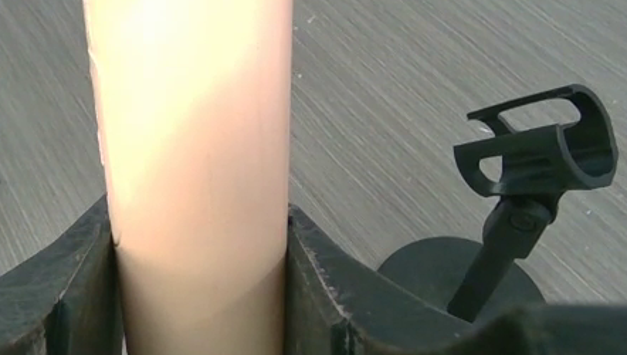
Next, the distance between the surface at 260,94 and the empty black clip stand located at 529,165. Roughly is fine.
Answer:
roughly 17cm
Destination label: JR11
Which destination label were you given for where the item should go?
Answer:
The destination label is JR11.
For this image, determine the depth of the empty black clip stand located at 529,165. Roughly is fine.
Answer:
roughly 24cm
does the surface at 454,13 sit further than 27cm away from the lens
Answer:
yep
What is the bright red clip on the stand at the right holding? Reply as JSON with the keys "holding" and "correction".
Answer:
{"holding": null, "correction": "The clip on the stand is black, not bright red, and it is empty."}
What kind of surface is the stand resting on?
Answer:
It rests on a grey surface with a streaky, wood-like grain.
Let me know the depth of the surface at 31,44. Roughly is fine.
Answer:
roughly 54cm
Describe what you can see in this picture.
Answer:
A pale, pinkish cylindrical object stands upright close to the camera between dark gripper parts, with an empty black clip on a round-based stand to the right on a grey surface.
